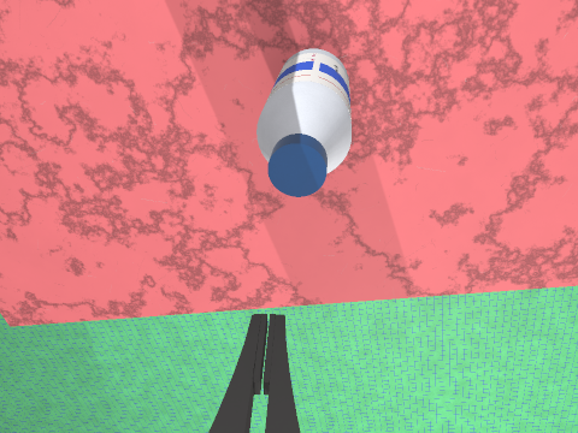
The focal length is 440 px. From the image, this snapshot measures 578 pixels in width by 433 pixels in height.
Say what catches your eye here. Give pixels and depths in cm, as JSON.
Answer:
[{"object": "bottle", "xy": [306, 122], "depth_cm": 23.5}]

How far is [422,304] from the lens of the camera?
1.482 meters

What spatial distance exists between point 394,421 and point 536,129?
1.761 m

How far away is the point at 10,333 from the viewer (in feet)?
5.796

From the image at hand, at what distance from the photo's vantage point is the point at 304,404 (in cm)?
182.9

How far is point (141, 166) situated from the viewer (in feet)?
1.343

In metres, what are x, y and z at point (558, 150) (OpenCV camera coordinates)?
(0.224, -0.054, 0.361)

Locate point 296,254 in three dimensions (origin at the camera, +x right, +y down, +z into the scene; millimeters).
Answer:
(8, 38, 445)

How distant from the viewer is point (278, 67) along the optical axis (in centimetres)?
34.9

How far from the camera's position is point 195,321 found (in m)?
1.631

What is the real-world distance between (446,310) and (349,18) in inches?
52.87

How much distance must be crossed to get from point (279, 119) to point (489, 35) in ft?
0.621

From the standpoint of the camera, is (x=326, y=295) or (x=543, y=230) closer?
(x=543, y=230)

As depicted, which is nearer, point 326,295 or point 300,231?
point 300,231

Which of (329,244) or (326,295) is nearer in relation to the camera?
(329,244)

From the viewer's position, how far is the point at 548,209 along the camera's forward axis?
0.390 m

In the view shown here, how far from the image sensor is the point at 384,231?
0.420 metres

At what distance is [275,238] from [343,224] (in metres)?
0.069
